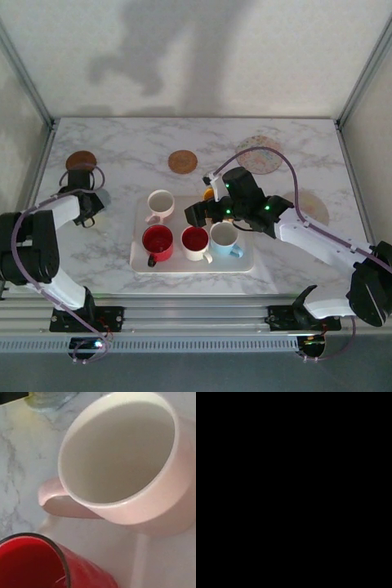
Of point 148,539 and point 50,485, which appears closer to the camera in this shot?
point 50,485

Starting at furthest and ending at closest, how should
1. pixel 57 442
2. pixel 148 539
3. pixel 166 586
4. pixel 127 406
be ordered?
pixel 57 442
pixel 148 539
pixel 166 586
pixel 127 406

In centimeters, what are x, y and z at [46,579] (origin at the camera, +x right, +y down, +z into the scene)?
(-4.3, 7.6, 29.6)

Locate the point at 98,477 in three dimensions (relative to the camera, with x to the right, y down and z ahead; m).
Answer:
(0.001, -0.008, 0.244)

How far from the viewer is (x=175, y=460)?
0.19 m

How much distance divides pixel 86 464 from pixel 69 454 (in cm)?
1.4

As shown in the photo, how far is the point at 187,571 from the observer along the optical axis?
258mm

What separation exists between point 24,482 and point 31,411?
9.7 cm

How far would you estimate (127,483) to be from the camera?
0.912 feet

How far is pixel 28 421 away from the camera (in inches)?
17.18

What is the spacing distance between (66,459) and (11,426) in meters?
0.24

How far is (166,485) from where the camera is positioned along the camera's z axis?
194 mm

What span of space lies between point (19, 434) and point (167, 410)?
0.27m

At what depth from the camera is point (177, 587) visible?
10.12 inches

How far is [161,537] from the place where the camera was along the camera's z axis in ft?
0.92

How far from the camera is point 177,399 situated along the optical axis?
0.34 metres

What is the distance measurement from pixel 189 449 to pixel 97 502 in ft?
0.21

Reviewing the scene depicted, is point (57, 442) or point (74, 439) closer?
point (74, 439)

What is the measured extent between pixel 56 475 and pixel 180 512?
18.0cm

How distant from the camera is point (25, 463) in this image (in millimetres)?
408

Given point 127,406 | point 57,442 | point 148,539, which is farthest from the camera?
point 57,442

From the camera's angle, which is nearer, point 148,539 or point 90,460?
point 90,460

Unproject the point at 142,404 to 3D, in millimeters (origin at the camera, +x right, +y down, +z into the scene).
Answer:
(29, -54, 224)
